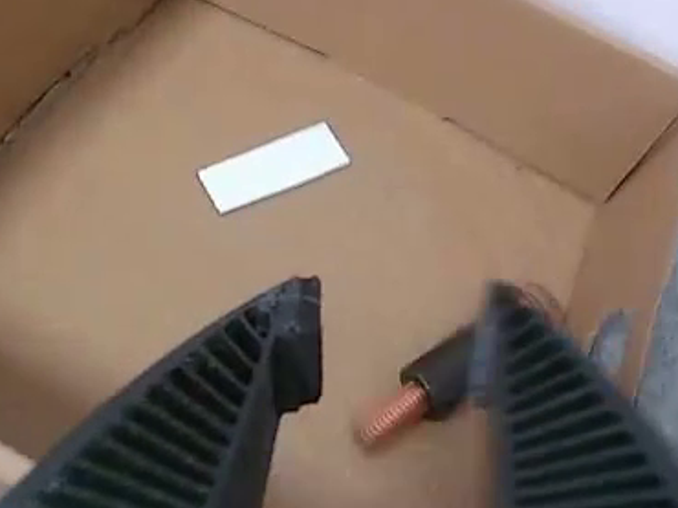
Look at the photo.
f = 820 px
Prompt: What would the white label measure tip to tip? Tell me briefly.
Response: I'd put the white label at 5.0 cm.

Prompt: What's the distance to the white label from the camera position? Tell me briefly.
Response: Maybe 27.6 cm.

Prompt: How far is the cardboard box from where the picture was taken? Tell me briefly.
Response: Somewhere near 28.7 cm.

